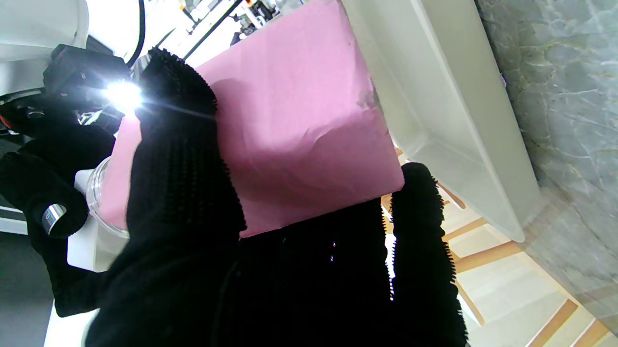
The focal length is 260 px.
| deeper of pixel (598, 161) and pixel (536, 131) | pixel (536, 131) |
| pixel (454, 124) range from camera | 28.5 cm |
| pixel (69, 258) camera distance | 15.2 cm |
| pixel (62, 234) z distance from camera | 14.3 cm |
